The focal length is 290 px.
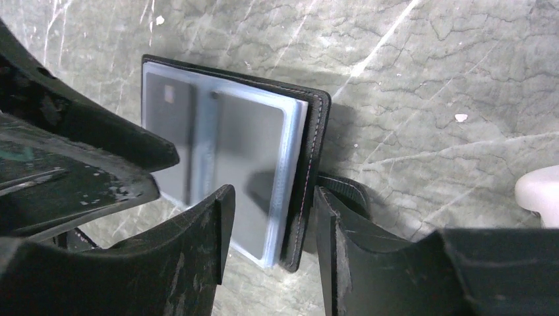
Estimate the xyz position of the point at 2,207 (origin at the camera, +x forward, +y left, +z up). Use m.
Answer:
(0.117, 0.117, -0.021)

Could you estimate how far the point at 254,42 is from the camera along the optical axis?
0.168 metres

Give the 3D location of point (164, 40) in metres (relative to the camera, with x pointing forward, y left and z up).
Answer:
(0.206, 0.087, 0.084)

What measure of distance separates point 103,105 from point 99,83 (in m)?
0.020

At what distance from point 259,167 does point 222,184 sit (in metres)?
0.033

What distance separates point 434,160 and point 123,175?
0.138m

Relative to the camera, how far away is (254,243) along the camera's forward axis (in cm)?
16.9

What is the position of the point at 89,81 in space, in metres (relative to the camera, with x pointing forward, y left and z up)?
(0.268, 0.185, 0.071)

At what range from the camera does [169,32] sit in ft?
0.664

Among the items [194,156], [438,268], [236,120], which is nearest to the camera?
[438,268]

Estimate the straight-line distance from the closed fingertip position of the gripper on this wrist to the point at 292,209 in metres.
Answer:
0.016

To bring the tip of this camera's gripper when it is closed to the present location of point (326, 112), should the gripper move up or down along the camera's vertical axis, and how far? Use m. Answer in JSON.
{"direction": "up", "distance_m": 0.040}

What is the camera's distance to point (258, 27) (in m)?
0.165

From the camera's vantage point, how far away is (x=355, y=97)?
0.472 feet

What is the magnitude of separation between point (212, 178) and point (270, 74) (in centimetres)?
7.4

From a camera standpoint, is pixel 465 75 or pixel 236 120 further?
pixel 236 120

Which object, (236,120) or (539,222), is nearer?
(539,222)

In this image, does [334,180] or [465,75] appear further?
[334,180]

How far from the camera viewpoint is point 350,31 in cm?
13.9

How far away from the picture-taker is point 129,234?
0.285m

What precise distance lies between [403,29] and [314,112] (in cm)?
5.4

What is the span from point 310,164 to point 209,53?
10.3cm

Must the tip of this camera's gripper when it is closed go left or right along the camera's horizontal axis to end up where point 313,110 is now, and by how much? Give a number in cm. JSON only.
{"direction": "right", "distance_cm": 2.0}

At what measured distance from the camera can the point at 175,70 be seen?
0.186m

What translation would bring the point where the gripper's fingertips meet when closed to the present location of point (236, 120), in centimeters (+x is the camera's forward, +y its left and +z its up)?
(1.3, 2.2, 3.9)

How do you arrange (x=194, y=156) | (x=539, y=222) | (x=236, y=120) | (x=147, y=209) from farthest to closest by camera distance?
(x=147, y=209) → (x=194, y=156) → (x=236, y=120) → (x=539, y=222)

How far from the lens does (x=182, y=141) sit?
191mm
